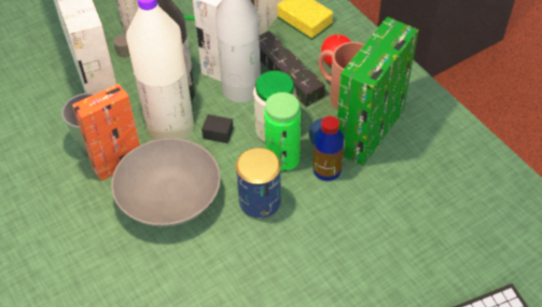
<question>So how far away from us is the box seen at (107, 128) in this picture? (in metres) Round it. Answer in JSON.</question>
<answer>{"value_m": 1.3}</answer>
<question>At what distance from the camera does the surface at (261, 155) appear? (in metres) Round it. Answer in JSON.</question>
<answer>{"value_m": 1.3}</answer>
<question>In this photo, does the bottle seen at (160, 70) lie less than 2.2 metres from the point the shot was taken from? Answer in JSON.</question>
<answer>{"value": true}</answer>
